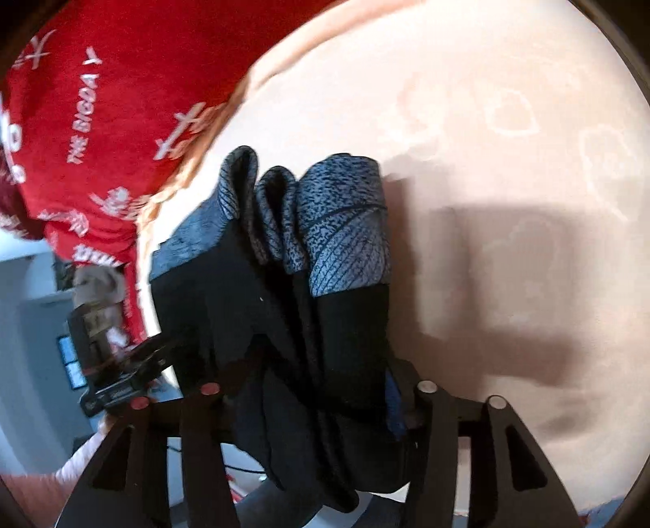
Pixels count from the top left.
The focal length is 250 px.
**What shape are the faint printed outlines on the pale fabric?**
Heart shapes

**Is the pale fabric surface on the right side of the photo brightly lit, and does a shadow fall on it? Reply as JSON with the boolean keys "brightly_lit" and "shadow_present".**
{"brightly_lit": true, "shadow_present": true}

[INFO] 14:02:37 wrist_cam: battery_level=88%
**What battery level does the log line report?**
The log line reports a battery level of 88%.

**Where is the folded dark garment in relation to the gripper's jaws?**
The folded dark garment is between the jaws of the black gripper.

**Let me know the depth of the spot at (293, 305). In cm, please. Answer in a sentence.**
From the viewpoint of this photo, the spot at (293, 305) is 10.3 centimetres away.

